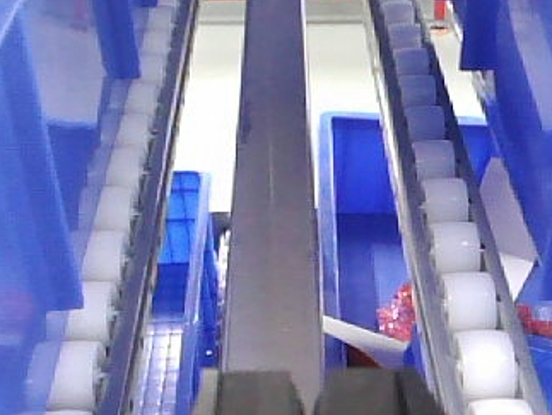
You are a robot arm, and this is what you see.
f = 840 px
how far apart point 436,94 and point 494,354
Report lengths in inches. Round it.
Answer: roughly 8in
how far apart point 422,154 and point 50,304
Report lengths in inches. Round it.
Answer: roughly 8in
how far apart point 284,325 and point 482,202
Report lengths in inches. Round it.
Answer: roughly 6in
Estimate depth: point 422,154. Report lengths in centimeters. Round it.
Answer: roughly 45cm
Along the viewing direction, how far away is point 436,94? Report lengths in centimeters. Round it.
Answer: roughly 50cm
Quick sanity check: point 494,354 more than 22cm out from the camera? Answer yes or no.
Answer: yes
